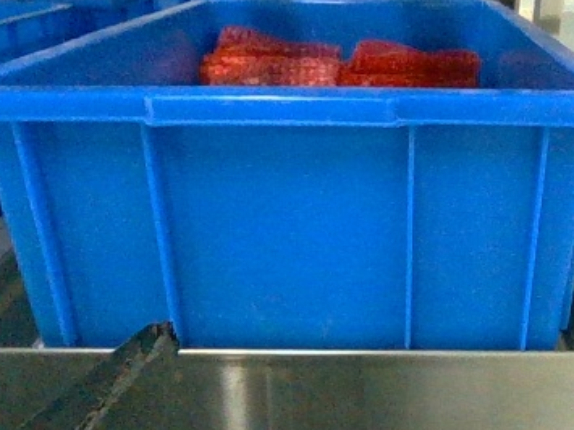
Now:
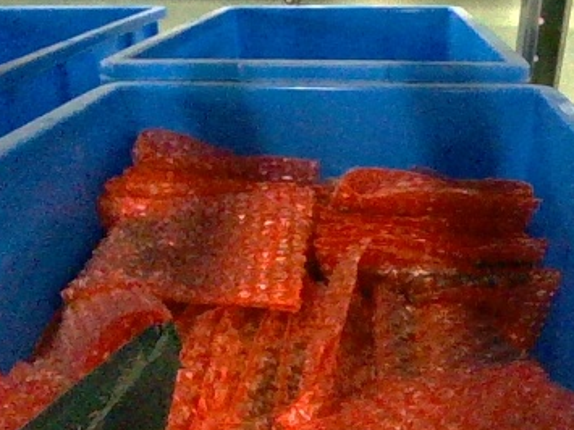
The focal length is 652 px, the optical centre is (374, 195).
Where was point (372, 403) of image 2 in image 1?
hidden
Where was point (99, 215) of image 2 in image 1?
[200, 76]
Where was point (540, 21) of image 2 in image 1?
out of view
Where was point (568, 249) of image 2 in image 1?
[495, 82]
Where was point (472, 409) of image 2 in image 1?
hidden
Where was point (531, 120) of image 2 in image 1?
[481, 20]
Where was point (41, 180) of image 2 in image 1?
[174, 39]
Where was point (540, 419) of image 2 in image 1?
hidden
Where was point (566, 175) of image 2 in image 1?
[495, 40]
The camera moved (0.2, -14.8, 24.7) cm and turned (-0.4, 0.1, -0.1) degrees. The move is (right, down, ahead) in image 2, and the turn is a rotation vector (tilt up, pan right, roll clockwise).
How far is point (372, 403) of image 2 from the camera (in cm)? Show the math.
Same point in image 1: hidden, so can't triangulate
Depth by eye ~ 26.6 cm
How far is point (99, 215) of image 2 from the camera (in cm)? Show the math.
Same point in image 1: (200, 76)
Lens distortion: small
With the camera's turn undone = (200, 76) rotated by (0.4, -0.1, 0.1) degrees = (199, 71)
Disparity in y = 71 - 215 = -144 px
Pixels from centre = 71 - 195 = -124 px
Depth = (focal length * move down - pixels from centre * move ahead) / disparity = (652 * (-14.8) - (-124) * 24.7) / (-144) = (-9649.6 - (-3062.8)) / (-144) = -6586.8 / (-144) = 45.7 cm
